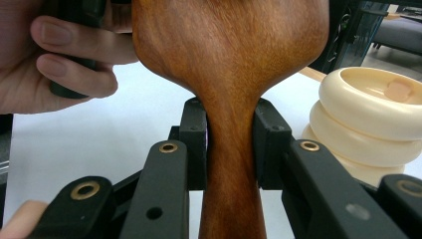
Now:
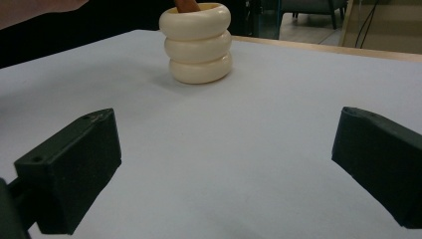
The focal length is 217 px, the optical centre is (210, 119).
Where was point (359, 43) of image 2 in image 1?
out of view
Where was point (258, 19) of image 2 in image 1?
[345, 48]
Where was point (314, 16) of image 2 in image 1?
[398, 52]
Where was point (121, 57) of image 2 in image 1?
hidden
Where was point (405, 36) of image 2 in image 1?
out of view
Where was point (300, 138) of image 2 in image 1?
out of view
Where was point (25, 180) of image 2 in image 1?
on the gripper
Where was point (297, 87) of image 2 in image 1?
out of view
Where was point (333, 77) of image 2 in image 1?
out of view
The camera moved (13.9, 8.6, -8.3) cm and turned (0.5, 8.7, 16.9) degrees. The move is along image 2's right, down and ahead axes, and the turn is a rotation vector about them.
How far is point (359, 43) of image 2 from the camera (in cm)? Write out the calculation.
Match in image 1: out of view, so can't triangulate
Depth by eye ≈ 129.6 cm
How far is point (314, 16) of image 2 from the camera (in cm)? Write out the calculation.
Match in image 1: (398, 52)
Lens distortion: small
Corrected for the turn = (398, 52) rotated by (-0.5, -8.7, -16.9) degrees = (323, 19)
Disparity in x = 323 - 314 = 9 px, too small to triangulate
Depth by eye ≈ 366.3 cm
